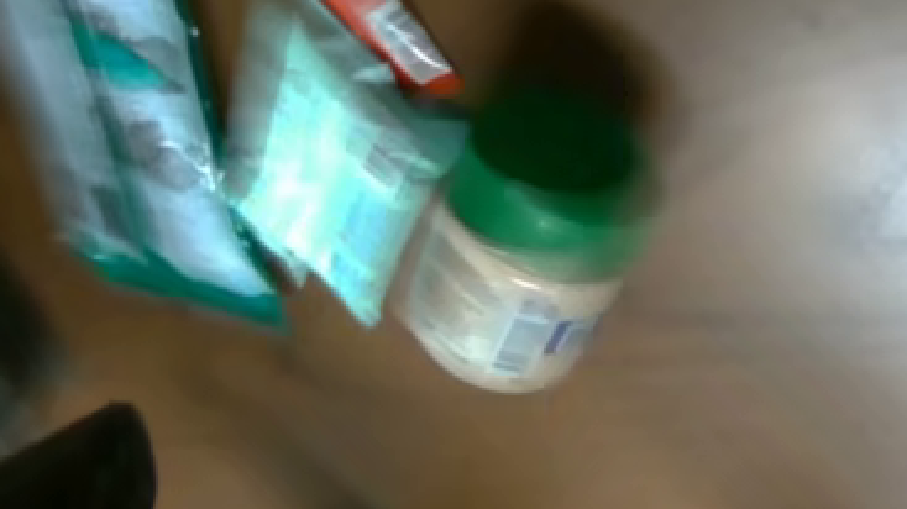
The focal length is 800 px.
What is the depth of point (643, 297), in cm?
30.4
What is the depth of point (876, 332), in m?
0.27
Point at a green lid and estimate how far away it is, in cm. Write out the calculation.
Location: (547, 196)
Endpoints: (468, 142), (646, 221)
Size in the image = √((646 - 468)² + (221 - 142)²) = 195 px
Real size ≈ 5.7 cm
Distance from the camera = focal length · real size / size in the image = 800 · 5.7 / 195 = 23.4 cm
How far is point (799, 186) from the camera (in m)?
0.26
